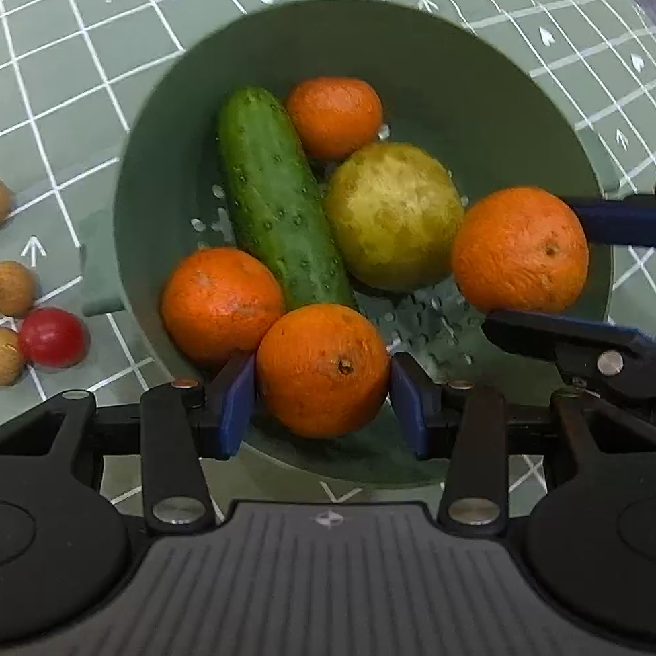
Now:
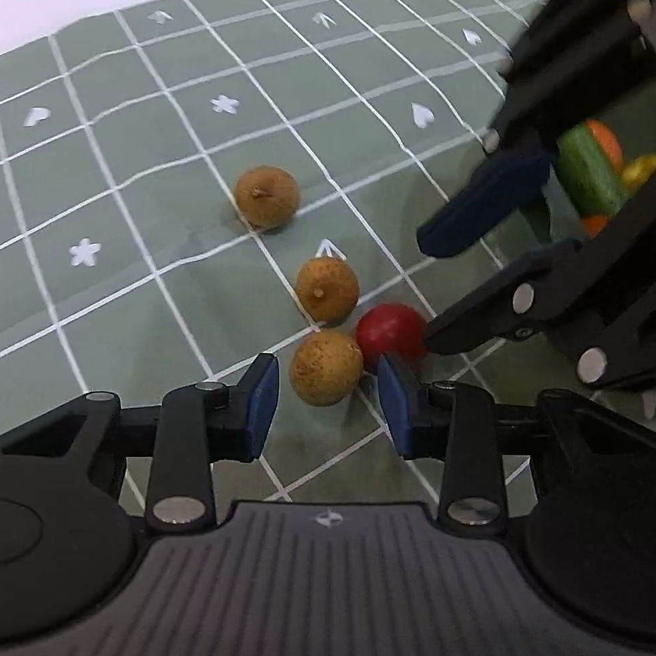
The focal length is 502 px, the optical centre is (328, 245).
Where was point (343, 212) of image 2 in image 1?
[53, 210]
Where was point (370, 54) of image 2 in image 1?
[136, 29]
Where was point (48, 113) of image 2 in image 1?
out of view
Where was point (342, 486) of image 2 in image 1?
hidden
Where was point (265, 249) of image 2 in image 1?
out of view
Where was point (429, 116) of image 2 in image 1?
hidden
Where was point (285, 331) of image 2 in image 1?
out of view
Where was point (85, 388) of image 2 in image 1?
out of view
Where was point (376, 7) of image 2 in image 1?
out of view
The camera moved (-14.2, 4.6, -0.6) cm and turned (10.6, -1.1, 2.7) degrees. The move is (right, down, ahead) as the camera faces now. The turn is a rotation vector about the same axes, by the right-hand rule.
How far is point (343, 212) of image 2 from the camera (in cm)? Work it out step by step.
In image 1: (53, 210)
Lens distortion: too large to triangulate
Estimated depth ≈ 23.4 cm
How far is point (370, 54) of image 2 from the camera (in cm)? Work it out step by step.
In image 1: (136, 29)
Lens distortion: too large to triangulate
Estimated depth ≈ 29.9 cm
